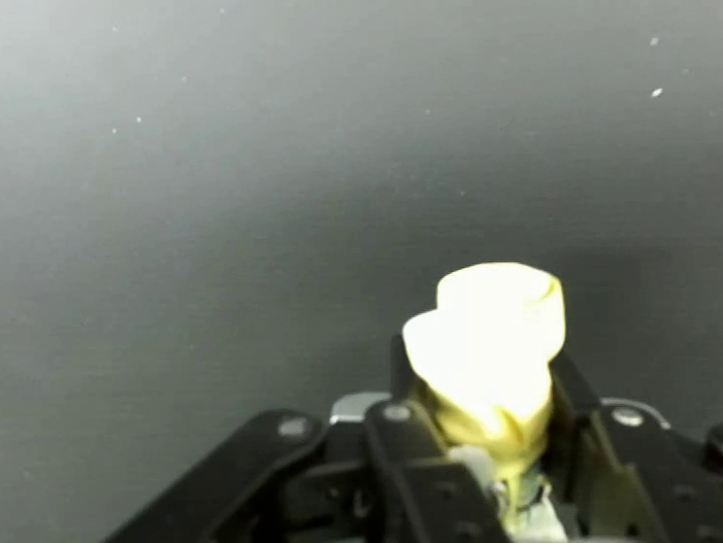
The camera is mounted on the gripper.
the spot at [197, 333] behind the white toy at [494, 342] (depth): 8.6 cm
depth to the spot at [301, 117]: 20.9 cm
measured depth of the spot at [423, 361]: 15.1 cm
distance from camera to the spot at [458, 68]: 20.1 cm
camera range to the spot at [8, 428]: 25.5 cm
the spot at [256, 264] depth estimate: 22.5 cm
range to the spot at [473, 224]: 21.5 cm
